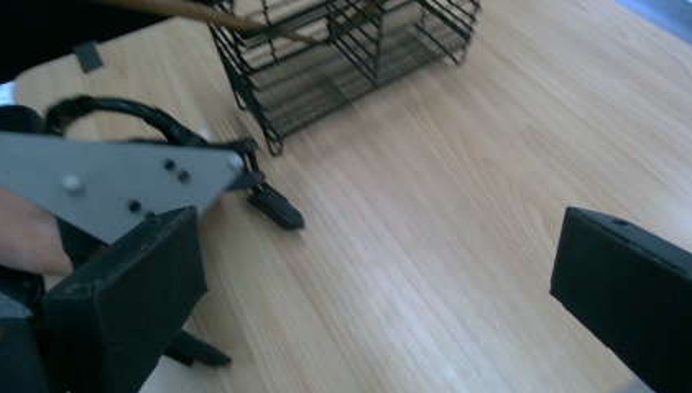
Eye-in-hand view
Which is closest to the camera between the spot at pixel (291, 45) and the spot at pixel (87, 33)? That's the spot at pixel (291, 45).
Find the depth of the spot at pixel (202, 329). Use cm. 23.2 cm, roughly.
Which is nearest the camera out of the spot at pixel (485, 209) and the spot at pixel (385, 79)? The spot at pixel (485, 209) is in front.
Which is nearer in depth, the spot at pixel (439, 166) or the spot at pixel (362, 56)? The spot at pixel (439, 166) is nearer the lens.
